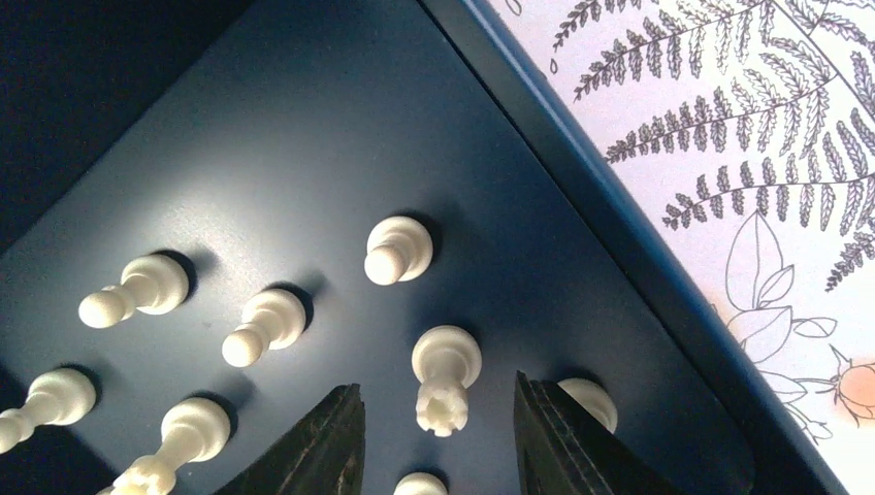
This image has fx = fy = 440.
Query: Which way should I jog the tool to line it up with the white pawn at column 62, row 396, left or right?
Result: Left.
Query: In gripper-forward terms, how far away is the white pawn at column 62, row 396 from the tips?
Result: About 1.6 cm.
